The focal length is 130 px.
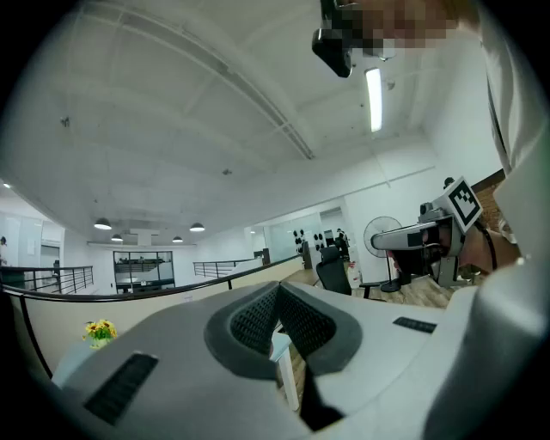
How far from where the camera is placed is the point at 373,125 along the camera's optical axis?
1.585 metres

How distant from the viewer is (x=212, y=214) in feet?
18.204

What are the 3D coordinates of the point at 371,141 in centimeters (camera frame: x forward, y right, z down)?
(245.2, 230.7, -186.4)

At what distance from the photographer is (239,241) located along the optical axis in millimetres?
5102

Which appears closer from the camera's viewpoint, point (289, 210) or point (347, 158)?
point (347, 158)

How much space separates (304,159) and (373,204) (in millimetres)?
2102

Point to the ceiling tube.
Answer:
[373,100]

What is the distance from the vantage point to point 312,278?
1.759 metres

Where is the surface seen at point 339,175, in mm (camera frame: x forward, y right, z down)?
(2836, 1513, -1013)

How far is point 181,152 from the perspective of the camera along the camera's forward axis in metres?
2.429

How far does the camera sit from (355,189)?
262.1 cm

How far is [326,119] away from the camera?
214.7 cm

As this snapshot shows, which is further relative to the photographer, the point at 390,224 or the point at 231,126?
the point at 231,126

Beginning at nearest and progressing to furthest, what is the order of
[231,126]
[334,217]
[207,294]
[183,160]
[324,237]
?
[207,294], [231,126], [183,160], [324,237], [334,217]

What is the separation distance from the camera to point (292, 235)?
18.342 feet

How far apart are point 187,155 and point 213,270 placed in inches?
201.69

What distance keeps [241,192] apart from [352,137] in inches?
153.80

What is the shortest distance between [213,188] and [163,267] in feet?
16.399
